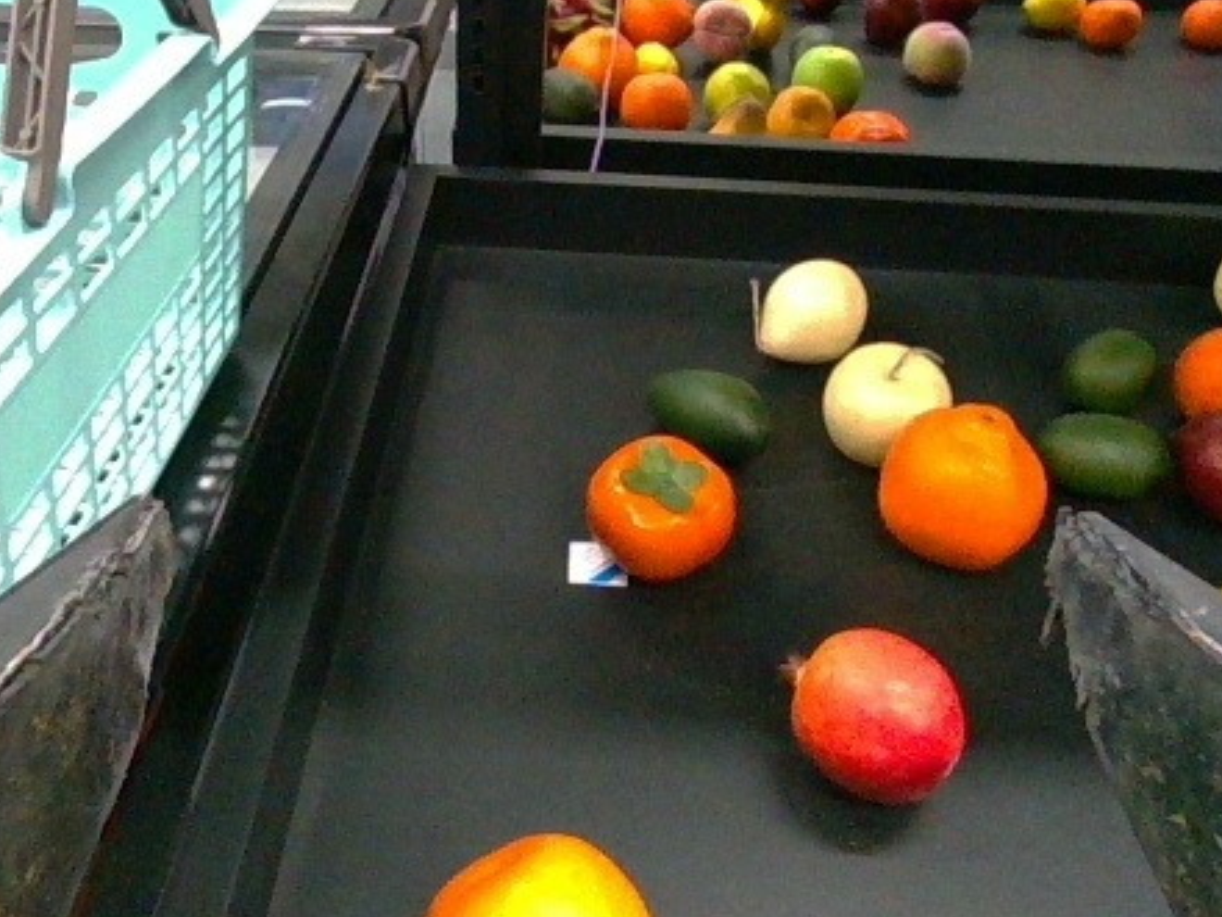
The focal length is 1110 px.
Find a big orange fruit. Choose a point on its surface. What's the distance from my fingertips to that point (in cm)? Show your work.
Where the fingertips would meet: pixel (606, 541), depth ~ 10.2 cm
Big orange fruit: pixel (545, 901), depth ~ 42.1 cm
Forward = object depth - fingertip depth = 42.1 - 10.2 = 31.9 cm
Right of the fingertips ~ 0.5 cm
Down from the fingertips ~ 20.6 cm
Straight-line distance = sqrt(forward**2 + right**2 + down**2) = sqrt(31.9**2 + 0.5**2 + 20.6**2) = 38.0 cm
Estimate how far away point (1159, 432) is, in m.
0.796
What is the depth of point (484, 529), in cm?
70.0
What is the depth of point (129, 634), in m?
0.091
